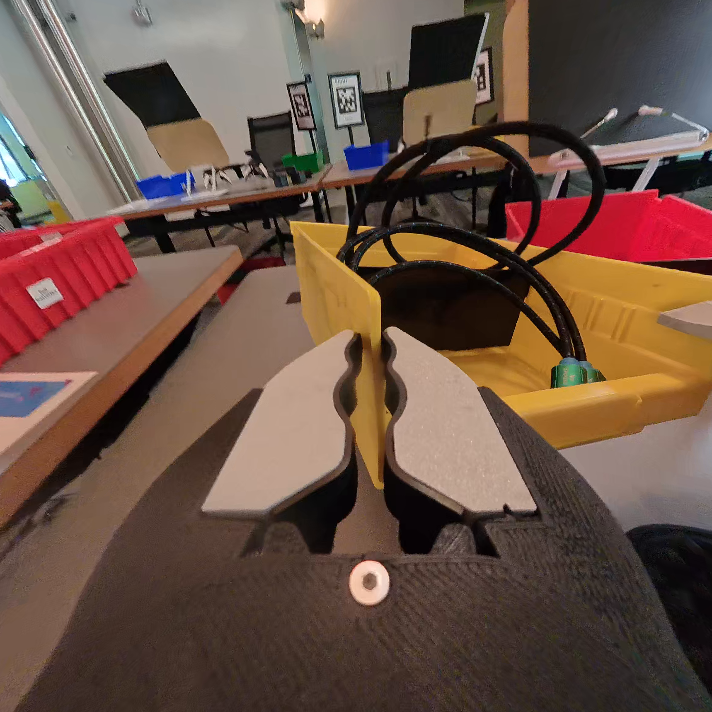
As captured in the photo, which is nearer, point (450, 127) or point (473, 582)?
point (473, 582)

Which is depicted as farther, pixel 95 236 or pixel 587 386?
pixel 95 236

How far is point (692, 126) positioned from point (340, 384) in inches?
27.64

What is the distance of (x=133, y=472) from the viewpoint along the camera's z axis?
0.335m

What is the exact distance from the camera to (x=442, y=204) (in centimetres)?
376.4

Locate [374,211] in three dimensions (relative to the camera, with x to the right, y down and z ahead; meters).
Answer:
(0.210, -1.568, 3.601)

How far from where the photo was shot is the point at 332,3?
4.771 meters

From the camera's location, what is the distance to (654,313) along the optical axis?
203 mm

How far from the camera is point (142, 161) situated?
14.103ft

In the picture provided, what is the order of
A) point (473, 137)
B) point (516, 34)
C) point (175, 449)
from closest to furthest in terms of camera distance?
point (473, 137), point (175, 449), point (516, 34)

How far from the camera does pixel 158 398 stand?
0.427 metres

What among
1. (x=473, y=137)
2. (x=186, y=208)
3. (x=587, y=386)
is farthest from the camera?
(x=186, y=208)

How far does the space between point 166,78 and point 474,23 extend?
1.288 m

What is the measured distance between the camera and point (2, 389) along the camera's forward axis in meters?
0.381

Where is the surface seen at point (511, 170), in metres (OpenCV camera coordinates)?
(0.758, -0.903, 1.582)

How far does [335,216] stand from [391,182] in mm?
2587

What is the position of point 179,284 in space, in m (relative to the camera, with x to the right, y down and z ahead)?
(-0.296, -0.122, 0.578)

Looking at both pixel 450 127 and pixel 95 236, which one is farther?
pixel 450 127

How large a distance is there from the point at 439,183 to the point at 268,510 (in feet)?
6.184

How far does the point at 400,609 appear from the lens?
4.7 centimetres

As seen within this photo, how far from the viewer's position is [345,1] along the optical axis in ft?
15.537

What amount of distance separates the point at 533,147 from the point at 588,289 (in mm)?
380

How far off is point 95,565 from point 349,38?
266.95 inches
